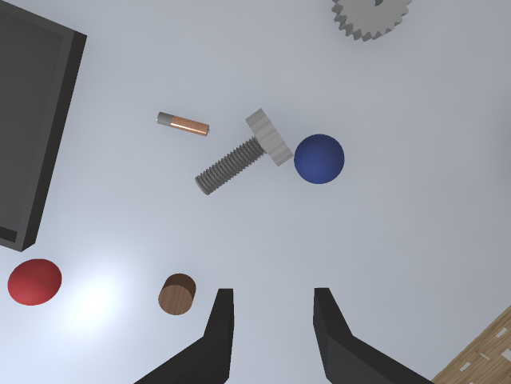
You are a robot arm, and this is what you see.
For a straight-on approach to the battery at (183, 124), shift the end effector 0.071 metres to the left and 0.059 metres up.
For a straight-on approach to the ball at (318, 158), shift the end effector 0.042 metres to the right and 0.035 metres up.
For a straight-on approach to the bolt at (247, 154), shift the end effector 0.015 metres to the left and 0.037 metres up.
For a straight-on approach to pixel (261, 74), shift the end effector 0.003 metres to the left and 0.101 metres up.
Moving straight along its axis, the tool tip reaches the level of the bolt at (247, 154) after 0.154 metres.
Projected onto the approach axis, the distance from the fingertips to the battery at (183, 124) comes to 0.176 metres.
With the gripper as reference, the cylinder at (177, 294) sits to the left.
